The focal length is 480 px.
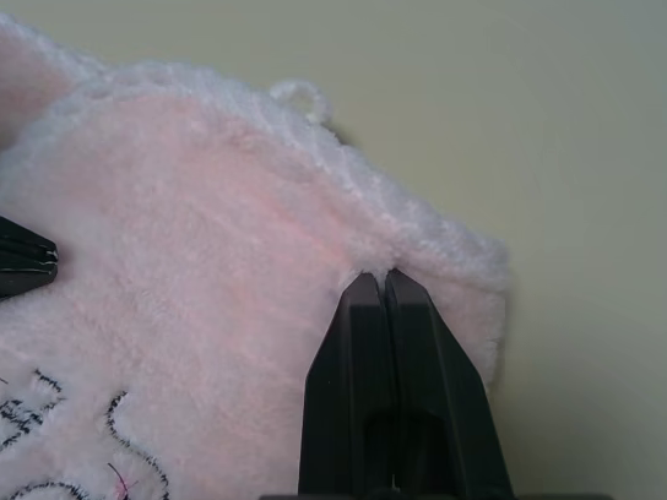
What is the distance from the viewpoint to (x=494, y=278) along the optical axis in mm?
171

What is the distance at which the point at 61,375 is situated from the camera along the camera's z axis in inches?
5.97

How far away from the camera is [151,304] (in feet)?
0.54

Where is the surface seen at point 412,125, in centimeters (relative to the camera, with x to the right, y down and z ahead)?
(2.8, -4.4, 17.0)

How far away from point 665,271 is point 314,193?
0.12 metres

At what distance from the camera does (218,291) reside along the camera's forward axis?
169 mm

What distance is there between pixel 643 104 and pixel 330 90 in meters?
0.11

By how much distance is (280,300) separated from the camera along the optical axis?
0.17 metres

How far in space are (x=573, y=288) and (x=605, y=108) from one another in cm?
7.1

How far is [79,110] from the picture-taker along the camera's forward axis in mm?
189

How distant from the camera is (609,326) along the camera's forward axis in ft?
0.47

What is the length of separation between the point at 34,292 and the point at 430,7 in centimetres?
17.7

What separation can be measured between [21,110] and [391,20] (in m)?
0.15

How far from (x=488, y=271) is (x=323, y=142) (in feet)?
0.26

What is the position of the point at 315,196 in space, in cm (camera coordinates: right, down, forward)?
(-0.7, -2.0, 18.2)

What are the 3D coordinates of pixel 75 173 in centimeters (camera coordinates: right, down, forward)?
(-9.5, -2.8, 17.9)

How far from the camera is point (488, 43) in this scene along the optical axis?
0.598 feet

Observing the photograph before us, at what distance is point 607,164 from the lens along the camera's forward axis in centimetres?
16.4
